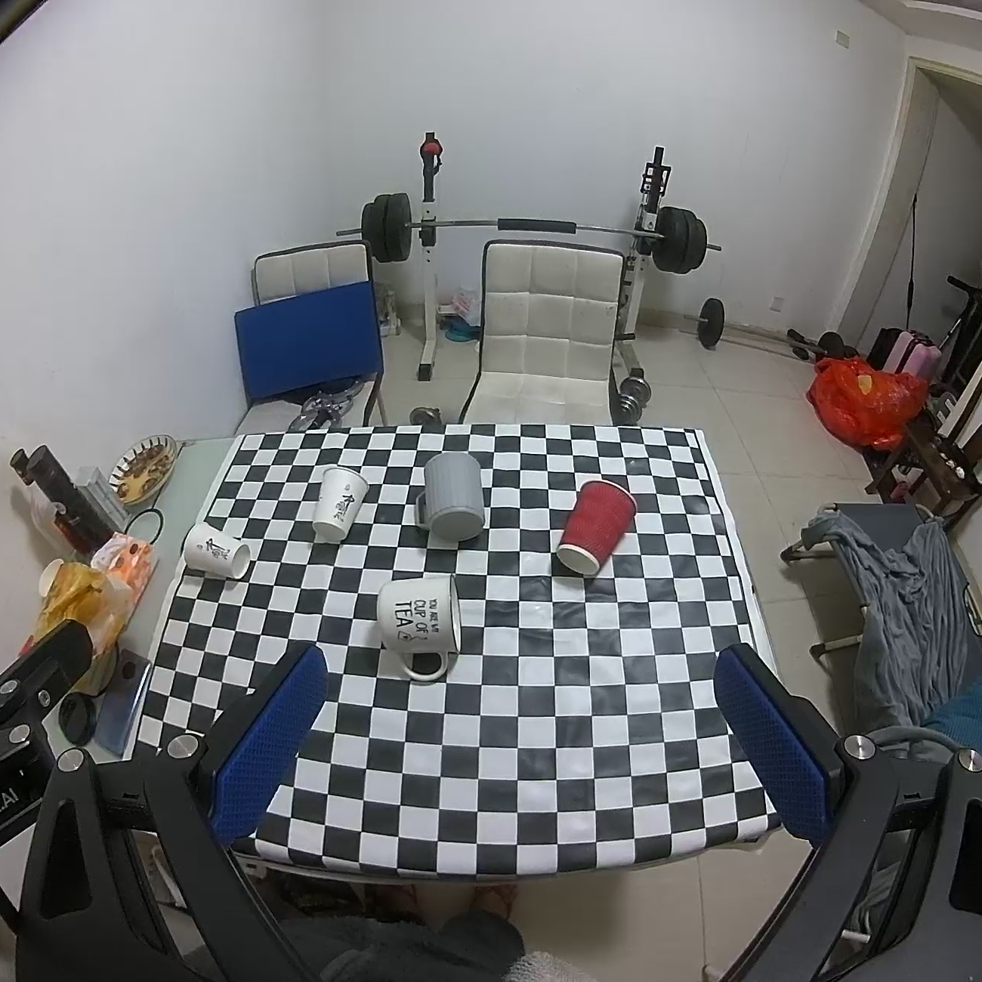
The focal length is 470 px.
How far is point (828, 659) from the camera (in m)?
1.323
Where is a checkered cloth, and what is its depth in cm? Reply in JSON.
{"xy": [571, 741], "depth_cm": 51.3}
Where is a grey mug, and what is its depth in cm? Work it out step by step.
Pixel: (449, 506)
Opposite edges: (447, 452), (452, 541)
Size in pixels = √((452 − 447)² + (541 − 452)²) = 89 px
True size ≈ 12.9 cm
Distance = focal length × true size ÷ size in pixels = 470 × 12.9 ÷ 89 = 68.1 cm
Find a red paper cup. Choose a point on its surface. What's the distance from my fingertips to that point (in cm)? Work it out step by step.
Where the fingertips would meet: at (525, 641), depth ≈ 12.9 cm
Red paper cup: at (600, 516), depth ≈ 63.3 cm
Forward = object depth − fingertip depth = 63.3 − 12.9 = 50.4 cm
Right of the fingertips ≈ 10.8 cm
Down from the fingertips ≈ -3.1 cm
Distance = √(forward² + right² + down²) = √(50.4² + 10.8² + (-3.1)²) = 51.6 cm
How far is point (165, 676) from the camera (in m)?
0.503
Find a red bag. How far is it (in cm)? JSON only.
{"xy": [861, 403], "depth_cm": 183.0}
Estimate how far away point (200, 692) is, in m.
0.499
